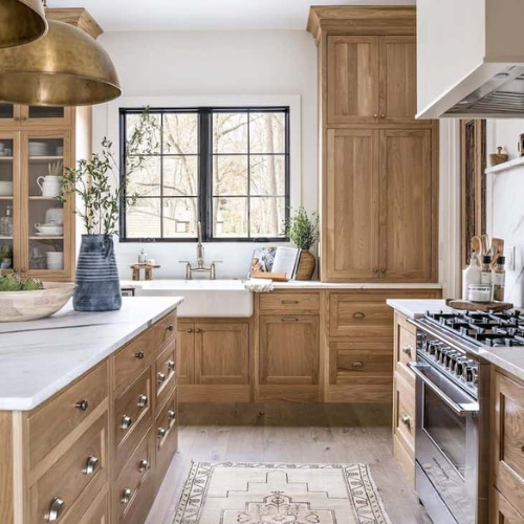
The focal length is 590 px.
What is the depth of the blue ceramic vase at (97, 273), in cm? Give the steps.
Opposite edges: (97, 234), (96, 312)
True size ≈ 32.4 cm
Size in the image = √((97 - 96)² + (312 - 234)²) = 78 px
Distance from the camera = focal length · true size / size in the image = 590 · 32.4 / 78 = 245.1 cm
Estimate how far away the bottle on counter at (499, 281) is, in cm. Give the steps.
Opposite edges: (498, 256), (498, 301)
True size ≈ 21.3 cm
Size in the image = 301 - 256 = 45 px
Distance from the camera = focal length · true size / size in the image = 590 · 21.3 / 45 = 279.3 cm
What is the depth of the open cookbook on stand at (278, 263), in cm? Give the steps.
Opposite edges: (251, 263), (298, 263)
True size ≈ 35.5 cm
Size in the image = 298 - 251 = 47 px
Distance from the camera = focal length · true size / size in the image = 590 · 35.5 / 47 = 445.6 cm
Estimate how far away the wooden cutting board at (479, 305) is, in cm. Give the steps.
Opposite edges: (445, 303), (513, 307)
True size ≈ 30.1 cm
Size in the image = √((513 - 445)² + (307 - 303)²) = 68 px
Distance from the camera = focal length · true size / size in the image = 590 · 30.1 / 68 = 261.2 cm
